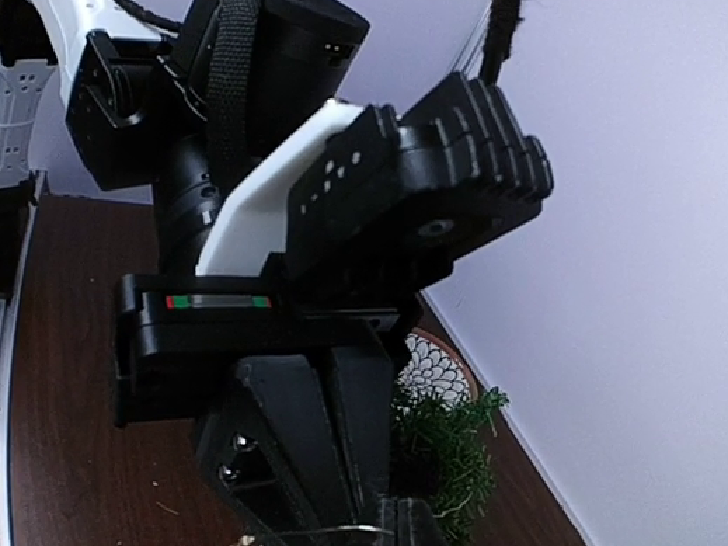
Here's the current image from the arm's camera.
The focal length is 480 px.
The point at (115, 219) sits 71 centimeters from the camera.
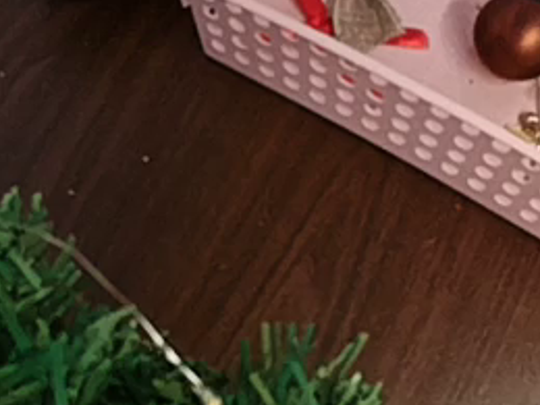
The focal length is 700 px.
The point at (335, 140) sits 36 centimeters from the camera.
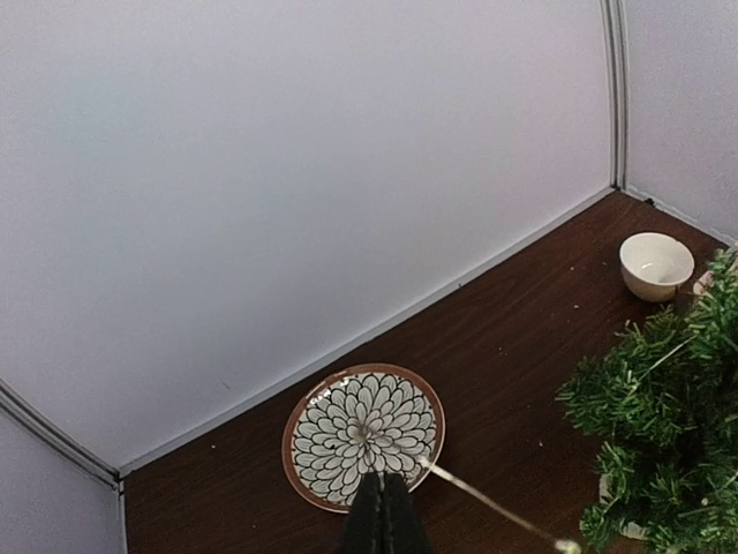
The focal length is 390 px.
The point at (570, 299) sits 54 centimeters from the camera.
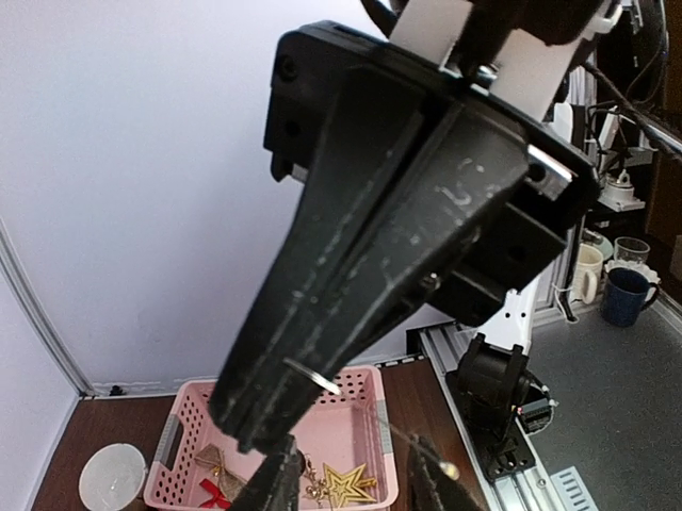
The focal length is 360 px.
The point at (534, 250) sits 10 centimeters from the camera.
